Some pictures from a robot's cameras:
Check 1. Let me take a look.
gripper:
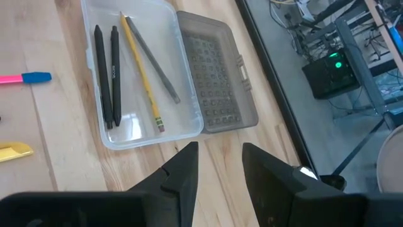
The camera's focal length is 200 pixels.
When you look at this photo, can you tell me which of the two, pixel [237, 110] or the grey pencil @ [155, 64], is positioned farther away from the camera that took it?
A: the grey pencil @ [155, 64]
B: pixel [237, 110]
B
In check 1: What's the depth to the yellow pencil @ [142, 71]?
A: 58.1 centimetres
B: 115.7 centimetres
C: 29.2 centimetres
C
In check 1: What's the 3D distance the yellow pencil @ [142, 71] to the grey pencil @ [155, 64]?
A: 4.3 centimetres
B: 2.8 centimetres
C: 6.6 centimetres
B
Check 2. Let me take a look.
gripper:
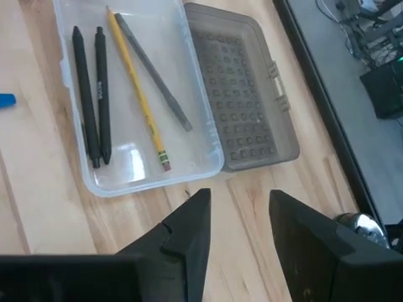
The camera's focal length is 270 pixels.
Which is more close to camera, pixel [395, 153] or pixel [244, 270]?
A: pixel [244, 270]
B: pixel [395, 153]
A
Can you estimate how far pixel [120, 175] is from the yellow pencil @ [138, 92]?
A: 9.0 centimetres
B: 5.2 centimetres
A
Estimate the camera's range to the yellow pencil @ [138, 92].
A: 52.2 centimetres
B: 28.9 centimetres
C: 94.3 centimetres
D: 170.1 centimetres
B
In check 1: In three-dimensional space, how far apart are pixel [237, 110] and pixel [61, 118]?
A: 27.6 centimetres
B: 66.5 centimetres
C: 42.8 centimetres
A
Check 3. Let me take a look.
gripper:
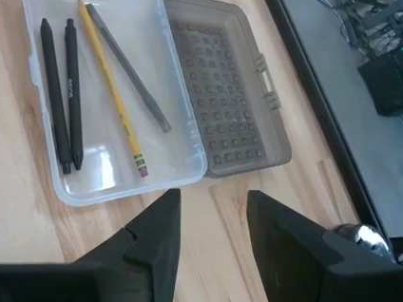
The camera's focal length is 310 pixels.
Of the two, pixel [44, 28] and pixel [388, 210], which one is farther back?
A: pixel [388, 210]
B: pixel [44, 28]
A
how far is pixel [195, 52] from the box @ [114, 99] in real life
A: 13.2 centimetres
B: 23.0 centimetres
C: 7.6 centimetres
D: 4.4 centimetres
A
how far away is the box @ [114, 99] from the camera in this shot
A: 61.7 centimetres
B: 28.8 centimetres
B
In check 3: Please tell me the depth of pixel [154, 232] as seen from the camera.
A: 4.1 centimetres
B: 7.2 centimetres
B
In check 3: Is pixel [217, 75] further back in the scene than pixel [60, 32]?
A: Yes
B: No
A
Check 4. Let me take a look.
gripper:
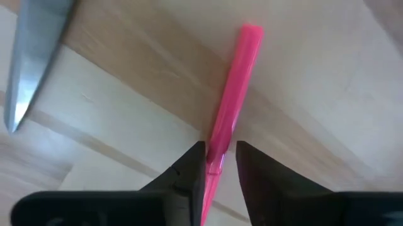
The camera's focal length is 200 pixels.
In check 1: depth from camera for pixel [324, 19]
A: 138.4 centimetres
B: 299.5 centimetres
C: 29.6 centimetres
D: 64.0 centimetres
B
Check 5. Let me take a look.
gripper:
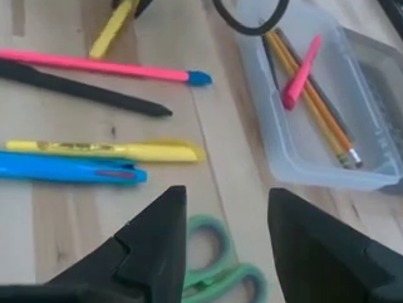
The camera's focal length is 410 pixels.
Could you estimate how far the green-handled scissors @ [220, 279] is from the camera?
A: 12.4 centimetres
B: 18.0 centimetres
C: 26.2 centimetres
C
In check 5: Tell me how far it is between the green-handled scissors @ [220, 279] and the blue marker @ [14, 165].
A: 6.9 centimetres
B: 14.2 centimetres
B
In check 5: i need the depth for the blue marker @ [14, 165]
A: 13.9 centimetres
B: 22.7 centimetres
B
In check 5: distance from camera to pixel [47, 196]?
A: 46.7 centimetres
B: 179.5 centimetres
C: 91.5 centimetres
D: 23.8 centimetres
D
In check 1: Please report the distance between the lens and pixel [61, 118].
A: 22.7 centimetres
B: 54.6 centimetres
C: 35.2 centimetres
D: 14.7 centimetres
A
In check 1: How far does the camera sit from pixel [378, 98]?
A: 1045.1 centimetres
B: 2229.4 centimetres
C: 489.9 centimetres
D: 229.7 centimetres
D
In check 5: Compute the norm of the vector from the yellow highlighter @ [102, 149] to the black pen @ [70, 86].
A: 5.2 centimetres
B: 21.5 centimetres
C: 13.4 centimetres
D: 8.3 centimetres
A
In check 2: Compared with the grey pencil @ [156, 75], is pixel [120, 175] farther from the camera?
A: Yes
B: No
B
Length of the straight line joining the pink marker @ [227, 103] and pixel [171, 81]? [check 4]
2.9 centimetres
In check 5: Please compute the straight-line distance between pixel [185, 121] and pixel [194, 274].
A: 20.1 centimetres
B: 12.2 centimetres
B
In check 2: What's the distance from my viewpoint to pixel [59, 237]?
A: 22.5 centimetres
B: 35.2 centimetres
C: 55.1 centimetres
A
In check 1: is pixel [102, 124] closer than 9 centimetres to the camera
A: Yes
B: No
B
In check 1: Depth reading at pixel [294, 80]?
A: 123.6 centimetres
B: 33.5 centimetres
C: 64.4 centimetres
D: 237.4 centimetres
D
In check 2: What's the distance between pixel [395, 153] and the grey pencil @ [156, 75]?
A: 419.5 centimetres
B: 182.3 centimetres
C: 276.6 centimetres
C
